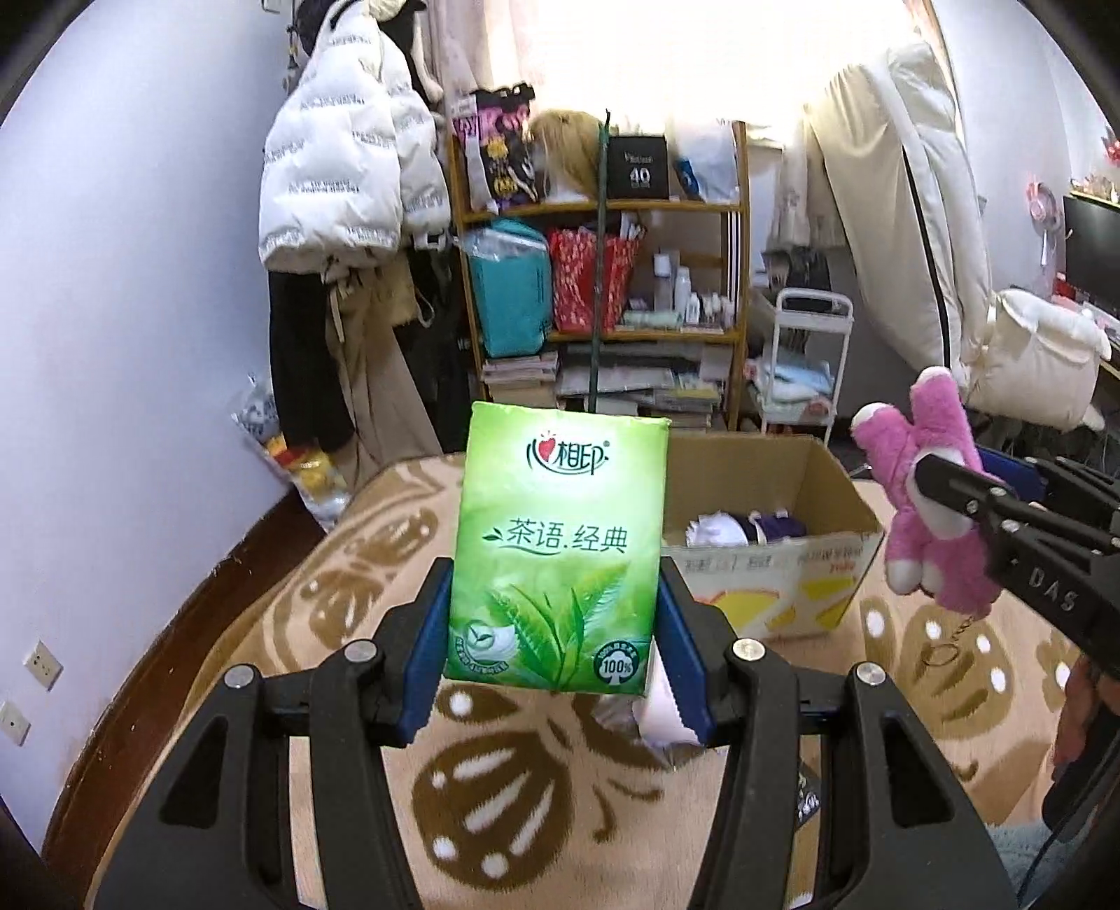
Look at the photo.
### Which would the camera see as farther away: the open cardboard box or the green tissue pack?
open cardboard box

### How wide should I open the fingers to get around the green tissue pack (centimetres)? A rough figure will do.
5

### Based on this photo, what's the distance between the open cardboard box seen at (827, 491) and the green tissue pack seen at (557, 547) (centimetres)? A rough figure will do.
33

